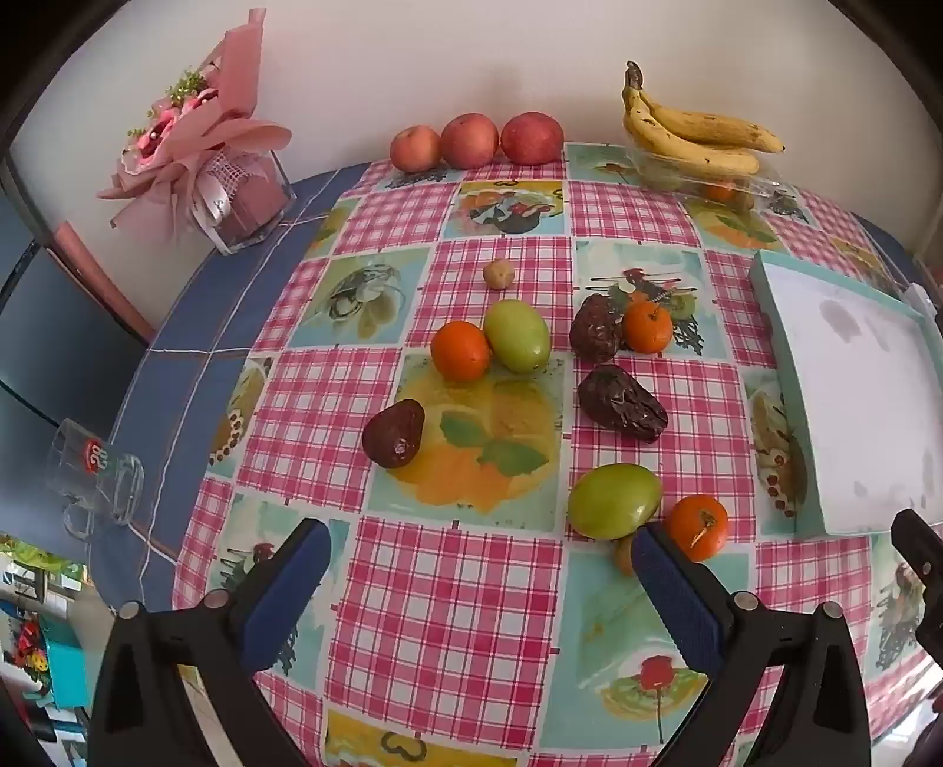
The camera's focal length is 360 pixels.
- Which side of the image, right or left, is farther from the green fruit located at <613, 500>?
- left
- If the green fruit located at <613, 500> were moved to the other side of the dark avocado, which way would it travel in the picture, right or left?
- left
- Measured horizontally, which side edge of the photo is a longer distance from the orange located at <699, 527>: right or left?
- left
- To get the orange located at <699, 527> centred in the shot as soon as possible, should the camera turn left or right?
- right
